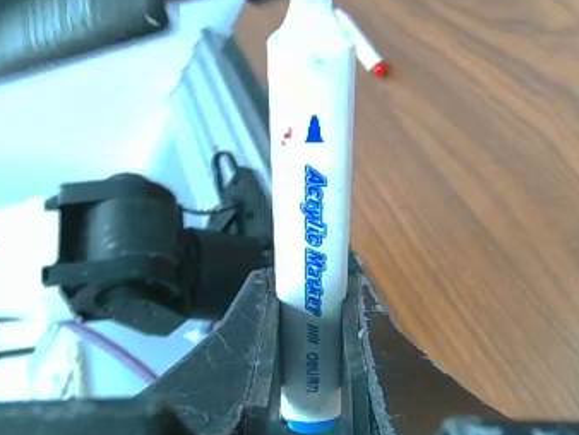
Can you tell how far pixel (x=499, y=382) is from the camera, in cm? About 31.3 centimetres from the camera.
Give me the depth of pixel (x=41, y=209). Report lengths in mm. Its depth is about 404 millimetres.
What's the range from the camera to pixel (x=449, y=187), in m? Looks like 0.362 metres.
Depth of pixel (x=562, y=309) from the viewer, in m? Roughly 0.292 metres from the viewpoint.
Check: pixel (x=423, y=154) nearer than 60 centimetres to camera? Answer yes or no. yes
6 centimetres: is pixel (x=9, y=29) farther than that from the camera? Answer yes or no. yes
